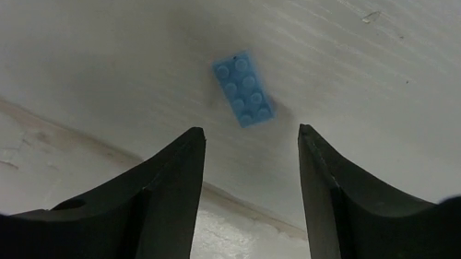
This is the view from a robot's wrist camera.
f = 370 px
### From the tips of the fingers, how far forward along the approach axis is the small light blue lego @ column 236, row 74? A rough figure will do.
Roughly 2 cm

